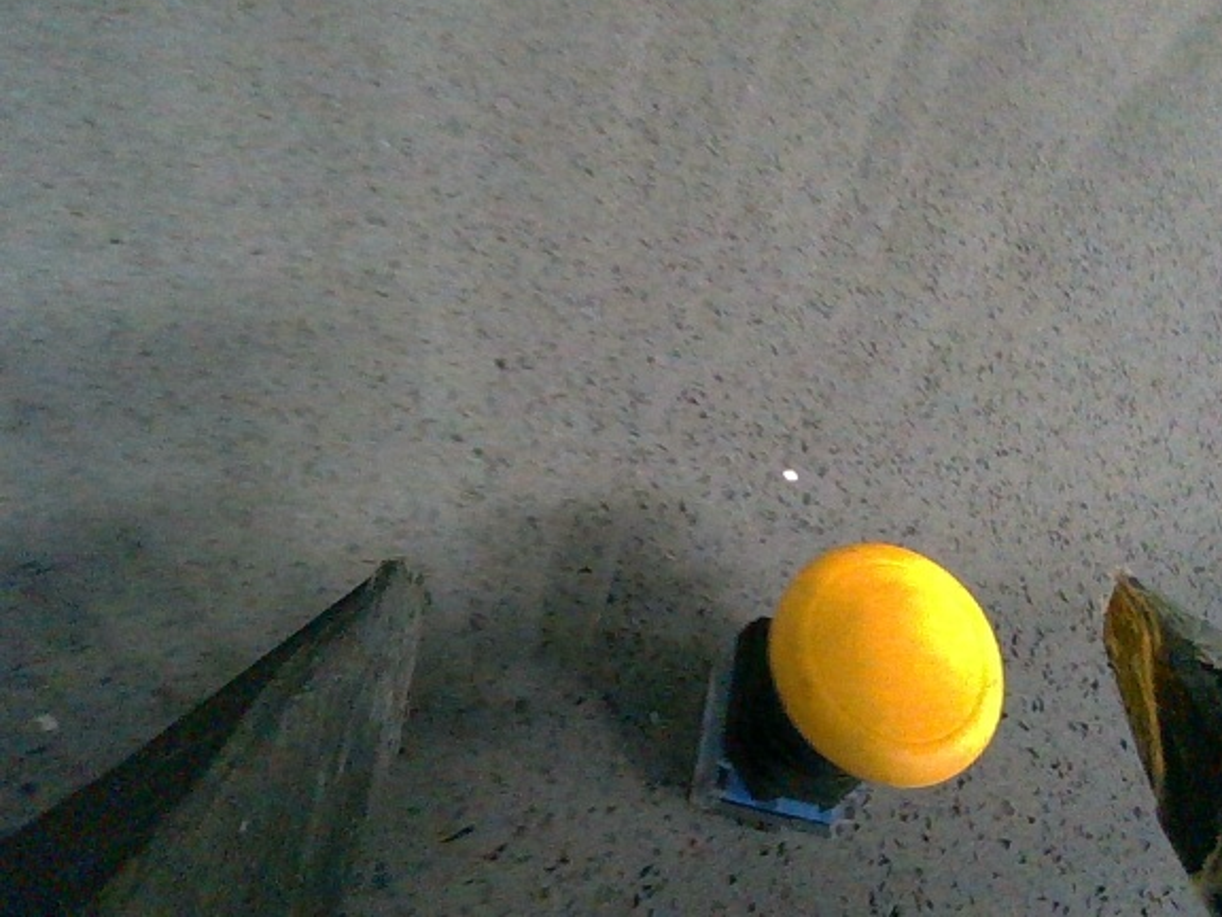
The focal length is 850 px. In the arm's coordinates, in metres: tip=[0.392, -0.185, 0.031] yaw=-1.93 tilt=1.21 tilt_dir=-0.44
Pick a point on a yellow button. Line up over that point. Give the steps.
Yellow button: at (885, 665)
Spot straight below the gripper: (611, 807)
Offset right in the picture ≈ 0.029 m
Offset up in the picture ≈ 0.006 m
Picture right, in the arm's axes = (cos(yaw), sin(yaw)) = (cos(-1.93), sin(-1.93)) = (-0.352, -0.936)
Picture up, in the arm's axes = (-sin(yaw), cos(yaw)) = (0.936, -0.352)
Move = offset right × picture right + offset up × picture up = 0.029 × (-0.352, -0.936) + 0.006 × (0.936, -0.352) = (-0.005, -0.029) m
New position = tip + move = (0.392, -0.185) + (-0.005, -0.029) = (0.387, -0.214) m
Length of the move = √((-0.005)² + (-0.029)²) = 0.029 m
Lined up already (within 0.02 m)? 0.029 ≥ 0.02, so no
